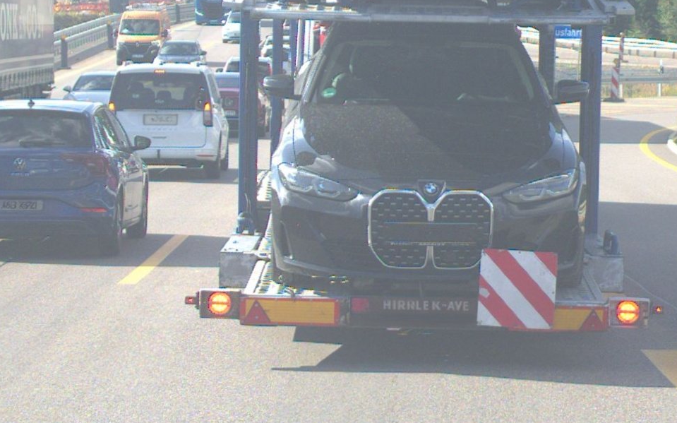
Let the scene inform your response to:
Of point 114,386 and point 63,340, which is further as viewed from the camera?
point 63,340

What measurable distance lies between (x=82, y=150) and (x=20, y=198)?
27.9 inches

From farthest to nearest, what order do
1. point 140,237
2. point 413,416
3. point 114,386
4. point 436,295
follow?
point 140,237
point 436,295
point 114,386
point 413,416

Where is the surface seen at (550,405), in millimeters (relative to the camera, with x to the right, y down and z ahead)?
(1103, 1000, 12562)

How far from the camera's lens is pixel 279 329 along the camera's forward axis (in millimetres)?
13553

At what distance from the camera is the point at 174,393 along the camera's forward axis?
12722mm

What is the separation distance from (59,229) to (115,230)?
1.63 feet

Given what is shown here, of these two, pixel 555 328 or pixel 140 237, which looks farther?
pixel 140 237

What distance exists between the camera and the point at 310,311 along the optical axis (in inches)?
532

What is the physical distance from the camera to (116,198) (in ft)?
71.0

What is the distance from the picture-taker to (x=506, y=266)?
13273mm

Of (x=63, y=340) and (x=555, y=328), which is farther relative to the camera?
(x=63, y=340)

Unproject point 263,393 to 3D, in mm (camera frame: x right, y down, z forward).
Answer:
(-393, 956, 12835)

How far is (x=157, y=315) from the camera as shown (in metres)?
16.9

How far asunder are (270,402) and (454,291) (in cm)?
273

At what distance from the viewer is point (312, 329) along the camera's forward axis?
1358cm

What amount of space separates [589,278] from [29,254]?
10295 millimetres

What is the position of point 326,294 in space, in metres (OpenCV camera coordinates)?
(-0.07, 0.47, 13.80)

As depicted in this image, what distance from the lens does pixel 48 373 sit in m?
13.6

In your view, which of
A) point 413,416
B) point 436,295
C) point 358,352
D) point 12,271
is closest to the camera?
point 413,416

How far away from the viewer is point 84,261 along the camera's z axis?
2188cm

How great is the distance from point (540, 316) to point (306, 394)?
54.6 inches

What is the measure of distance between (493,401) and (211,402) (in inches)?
63.5
